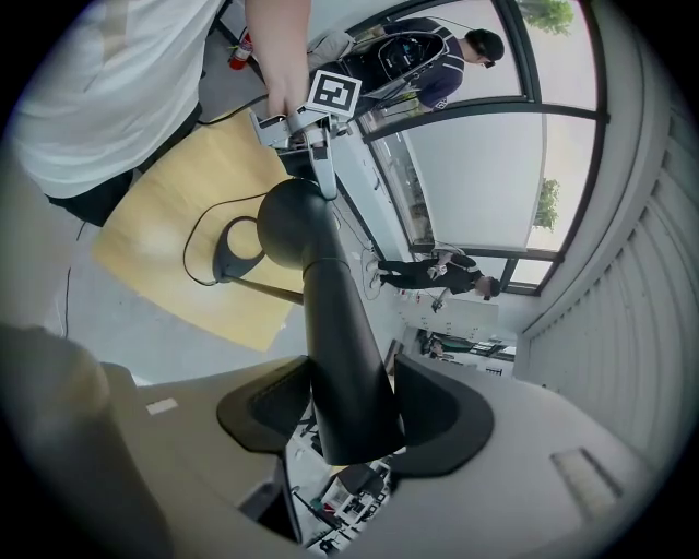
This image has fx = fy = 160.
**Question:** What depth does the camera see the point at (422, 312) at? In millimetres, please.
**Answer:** 2736 millimetres

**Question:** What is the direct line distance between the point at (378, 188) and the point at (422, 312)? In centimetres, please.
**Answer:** 215.1 centimetres

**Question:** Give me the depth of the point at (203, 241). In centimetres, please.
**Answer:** 34.8 centimetres

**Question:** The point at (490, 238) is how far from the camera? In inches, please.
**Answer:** 66.7 inches

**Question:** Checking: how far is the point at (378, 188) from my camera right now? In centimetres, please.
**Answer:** 168.9 centimetres

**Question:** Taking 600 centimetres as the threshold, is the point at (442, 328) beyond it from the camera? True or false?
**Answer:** false

